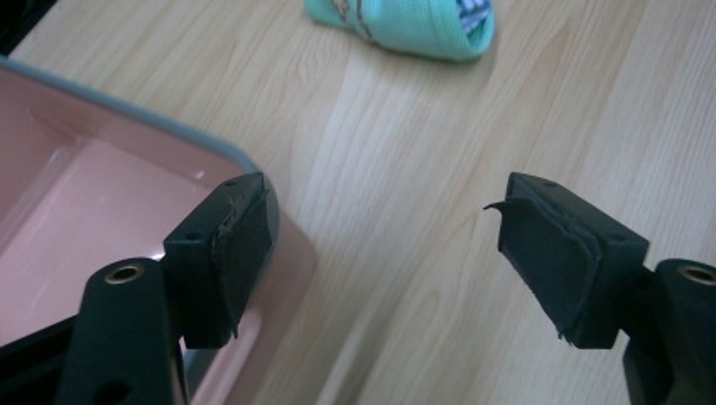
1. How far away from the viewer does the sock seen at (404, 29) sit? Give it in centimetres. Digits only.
23.1
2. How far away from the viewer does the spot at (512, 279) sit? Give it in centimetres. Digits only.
19.4
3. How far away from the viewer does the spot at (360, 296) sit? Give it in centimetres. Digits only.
20.8
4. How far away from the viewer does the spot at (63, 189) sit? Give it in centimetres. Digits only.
28.2
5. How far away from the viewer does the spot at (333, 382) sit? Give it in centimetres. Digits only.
19.5
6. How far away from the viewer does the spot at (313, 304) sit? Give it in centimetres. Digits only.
21.2
